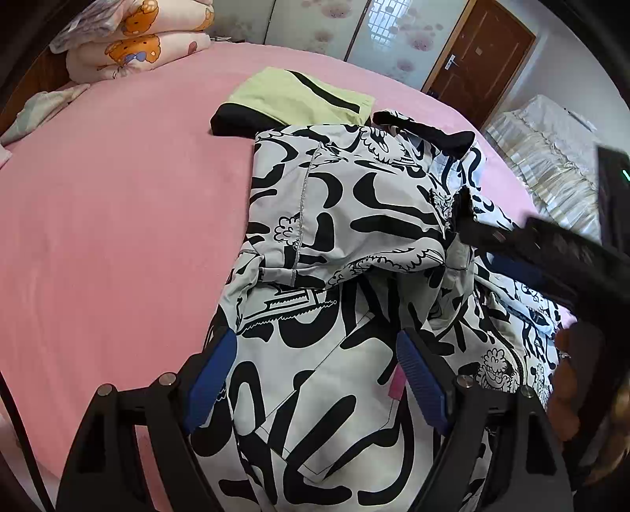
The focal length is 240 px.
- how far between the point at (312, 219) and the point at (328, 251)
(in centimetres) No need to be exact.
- Around 3 centimetres.
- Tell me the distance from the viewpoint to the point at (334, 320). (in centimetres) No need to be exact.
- Roughly 20 centimetres from the viewpoint.
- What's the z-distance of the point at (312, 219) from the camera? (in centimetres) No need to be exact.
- Around 21 centimetres.
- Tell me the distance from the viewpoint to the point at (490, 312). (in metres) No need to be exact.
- Depth: 0.26 metres.
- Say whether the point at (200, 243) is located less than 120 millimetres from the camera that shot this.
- no
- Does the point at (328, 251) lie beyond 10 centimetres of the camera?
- yes
